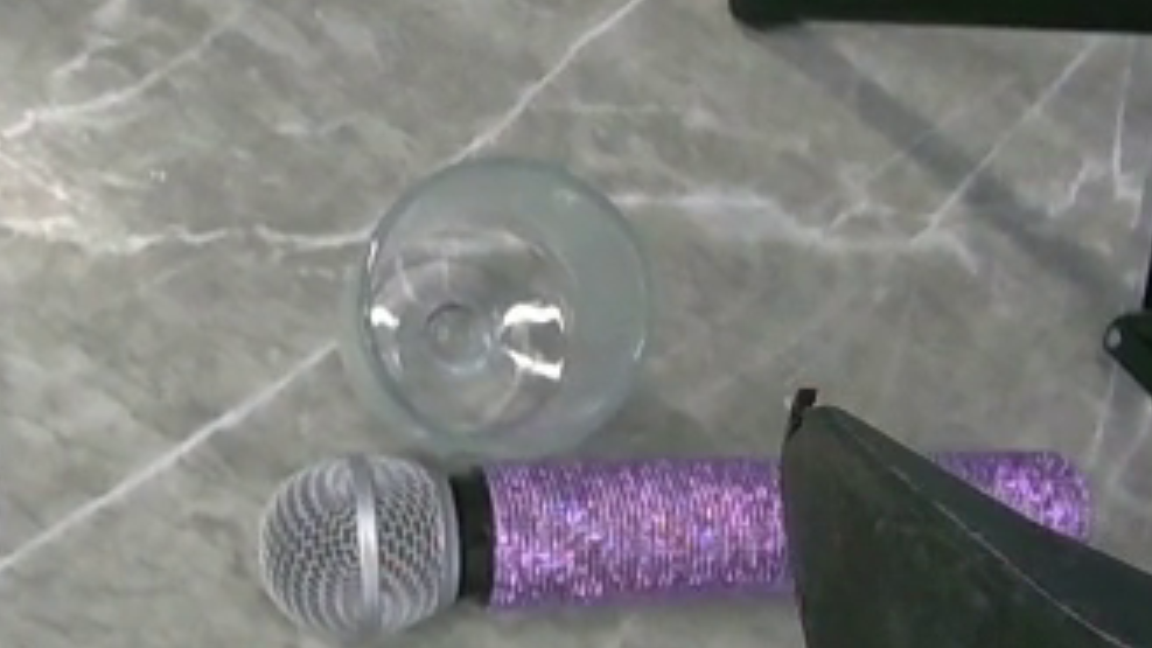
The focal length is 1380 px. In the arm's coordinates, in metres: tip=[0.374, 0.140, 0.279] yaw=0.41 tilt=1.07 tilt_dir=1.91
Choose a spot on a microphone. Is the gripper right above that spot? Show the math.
Microphone: pixel (372, 541)
Where the gripper would land: (308, 485)
Error right in the image ≈ 0.016 m
Error up in the image ≈ -0.015 m
Image right, in the arm's axes = (cos(yaw), sin(yaw)) = (cos(0.41), sin(0.41)) = (0.917, 0.399)
Image up, in the arm's axes = (-sin(yaw), cos(yaw)) = (-0.399, 0.917)
Move = error right * image right + error up * image up = 0.016 * (0.917, 0.399) + (-0.015) * (-0.399, 0.917) = (0.021, -0.007) m
New position = tip + move = (0.374, 0.140) + (0.021, -0.007) = (0.395, 0.133) m
Distance to move = sqrt(0.021^2 + (-0.007)^2) = 0.022 m
Lined up (within 0.02 m)? 0.022 >= 0.02, so no
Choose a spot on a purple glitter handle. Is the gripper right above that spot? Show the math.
Purple glitter handle: pixel (590, 534)
Where the gripper would land: (308, 485)
Error right in the image ≈ 0.076 m
Error up in the image ≈ -0.013 m
Image right, in the arm's axes = (cos(yaw), sin(yaw)) = (cos(0.41), sin(0.41)) = (0.917, 0.399)
Image up, in the arm's axes = (-sin(yaw), cos(yaw)) = (-0.399, 0.917)
Move = error right * image right + error up * image up = 0.076 * (0.917, 0.399) + (-0.013) * (-0.399, 0.917) = (0.075, 0.018) m
New position = tip + move = (0.374, 0.140) + (0.075, 0.018) = (0.449, 0.158) m
Distance to move = sqrt(0.075^2 + 0.018^2) = 0.077 m
Lined up (within 0.02 m)? 0.077 >= 0.02, so no
